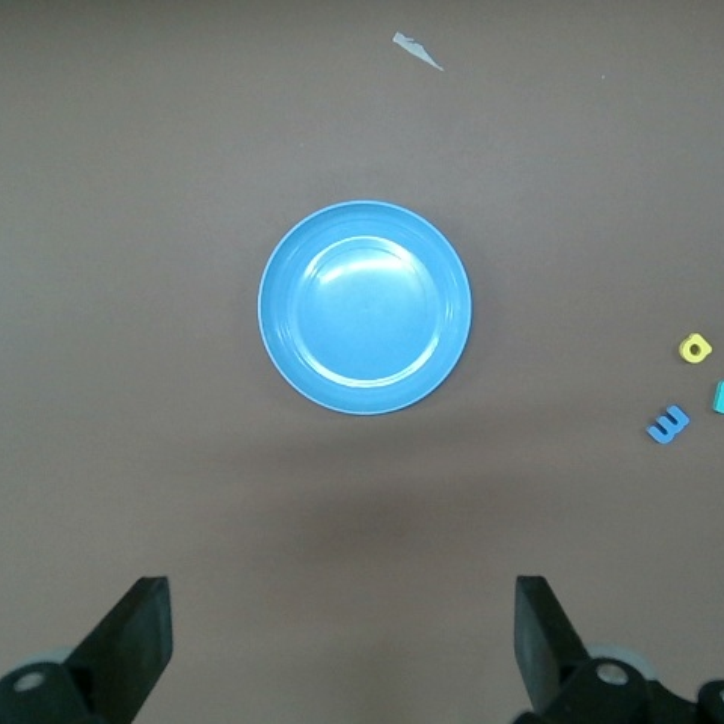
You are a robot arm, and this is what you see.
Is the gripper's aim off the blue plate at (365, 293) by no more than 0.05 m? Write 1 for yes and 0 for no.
0
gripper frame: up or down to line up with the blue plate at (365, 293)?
up
